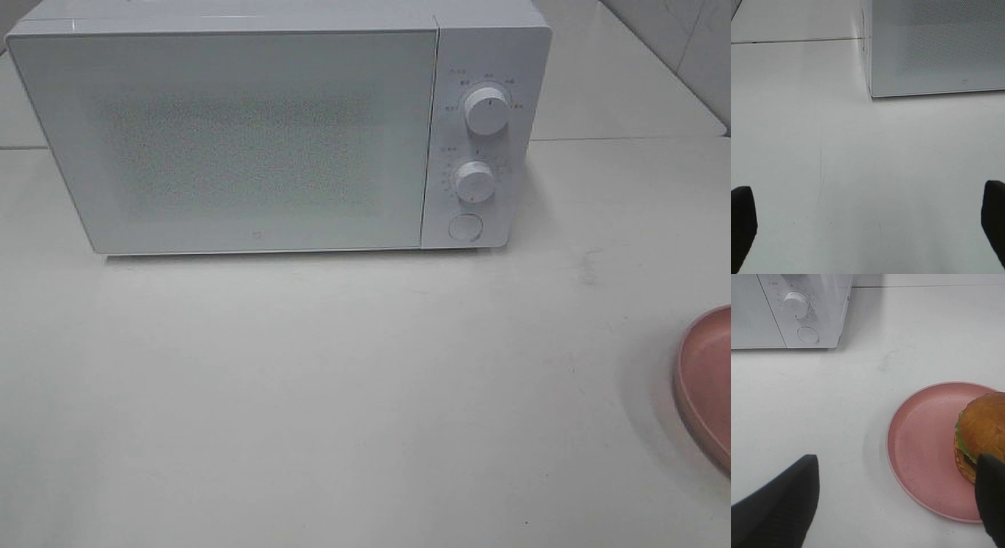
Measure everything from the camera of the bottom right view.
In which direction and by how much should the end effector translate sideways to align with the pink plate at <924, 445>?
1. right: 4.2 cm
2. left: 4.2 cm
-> 1
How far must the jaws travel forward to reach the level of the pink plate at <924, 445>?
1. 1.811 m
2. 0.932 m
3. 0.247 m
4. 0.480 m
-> 3
